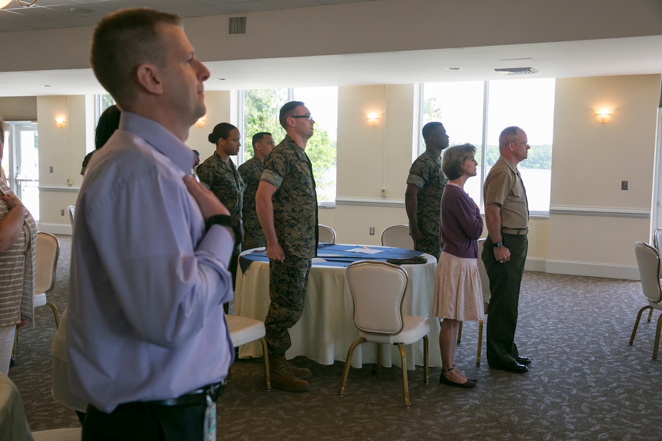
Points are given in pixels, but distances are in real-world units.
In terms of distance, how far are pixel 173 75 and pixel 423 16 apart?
6025mm

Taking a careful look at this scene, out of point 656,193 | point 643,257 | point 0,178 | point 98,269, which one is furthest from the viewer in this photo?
point 656,193

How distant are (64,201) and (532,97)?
9721 millimetres

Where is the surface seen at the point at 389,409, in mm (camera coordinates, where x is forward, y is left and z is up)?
(3523, -361, -1162)

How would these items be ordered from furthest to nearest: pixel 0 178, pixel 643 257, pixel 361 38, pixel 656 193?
pixel 656 193 → pixel 361 38 → pixel 643 257 → pixel 0 178

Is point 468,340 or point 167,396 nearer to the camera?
point 167,396

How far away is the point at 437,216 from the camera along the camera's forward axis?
16.4 ft

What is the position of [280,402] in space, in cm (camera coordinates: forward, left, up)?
(364, 32, -115)

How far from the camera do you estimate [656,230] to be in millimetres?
5742

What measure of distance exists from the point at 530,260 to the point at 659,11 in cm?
423

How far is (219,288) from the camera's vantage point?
107cm

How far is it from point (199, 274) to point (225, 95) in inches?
412

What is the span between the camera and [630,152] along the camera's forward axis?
8148mm

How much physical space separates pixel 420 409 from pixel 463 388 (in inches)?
19.1

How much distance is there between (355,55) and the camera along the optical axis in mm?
7090

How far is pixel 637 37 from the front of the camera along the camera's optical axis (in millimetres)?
5797

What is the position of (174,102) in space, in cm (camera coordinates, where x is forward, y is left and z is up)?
(115, 31, 24)

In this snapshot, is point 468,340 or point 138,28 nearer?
point 138,28

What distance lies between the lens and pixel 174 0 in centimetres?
696

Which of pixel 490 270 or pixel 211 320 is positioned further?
pixel 490 270

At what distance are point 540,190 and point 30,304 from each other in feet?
26.6

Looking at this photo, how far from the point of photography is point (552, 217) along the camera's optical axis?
28.3ft

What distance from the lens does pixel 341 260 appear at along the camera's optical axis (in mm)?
4355
